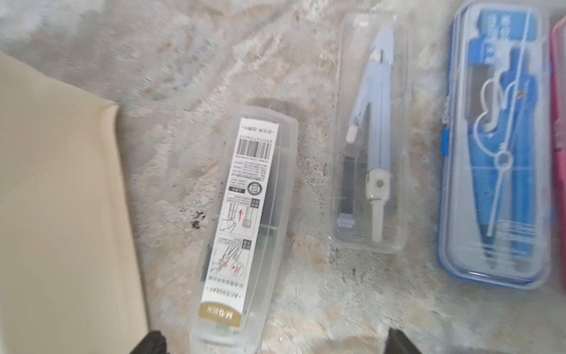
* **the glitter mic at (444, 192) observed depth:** No glitter mic visible.
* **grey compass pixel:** (375, 134)
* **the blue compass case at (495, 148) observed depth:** 7.2 inches.
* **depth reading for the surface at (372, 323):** 7.5 inches.
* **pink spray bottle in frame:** No.
